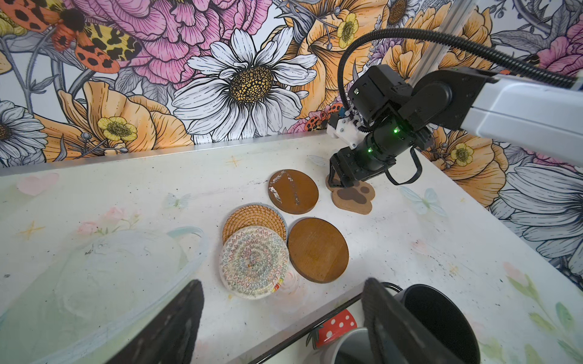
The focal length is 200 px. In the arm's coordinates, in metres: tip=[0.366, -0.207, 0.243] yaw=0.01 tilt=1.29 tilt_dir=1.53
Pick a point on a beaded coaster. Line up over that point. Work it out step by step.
Beaded coaster: at (253, 264)
Going straight down, the gripper lands: below the image
Offset right in the image ≈ -0.006 m
Offset up in the image ≈ 0.109 m
Image right, in the arm's axes = (cos(yaw), sin(yaw)) = (cos(0.01), sin(0.01)) = (1.000, 0.010)
Image up, in the arm's axes = (-sin(yaw), cos(yaw)) = (-0.010, 1.000)
Move = offset right × image right + offset up × image up = -0.006 × (1.000, 0.010) + 0.109 × (-0.010, 1.000) = (-0.007, 0.109) m
Target = tip + move = (0.366, -0.207) + (-0.007, 0.109) = (0.359, -0.098) m
Length of the move = √((-0.007)² + 0.109²) = 0.109 m
Lined up already (within 0.02 m)? 0.109 ≥ 0.02, so no
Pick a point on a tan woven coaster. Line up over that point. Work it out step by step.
Tan woven coaster: at (249, 220)
Going straight down, the gripper lands: below the image
Offset right in the image ≈ -0.021 m
Offset up in the image ≈ 0.184 m
Image right, in the arm's axes = (cos(yaw), sin(yaw)) = (cos(0.01), sin(0.01)) = (1.000, 0.010)
Image up, in the arm's axes = (-sin(yaw), cos(yaw)) = (-0.010, 1.000)
Move = offset right × image right + offset up × image up = -0.021 × (1.000, 0.010) + 0.184 × (-0.010, 1.000) = (-0.023, 0.184) m
Target = tip + move = (0.366, -0.207) + (-0.023, 0.184) = (0.343, -0.023) m
Length of the move = √((-0.023)² + 0.184²) = 0.185 m
Lined up already (within 0.02 m)? 0.185 ≥ 0.02, so no
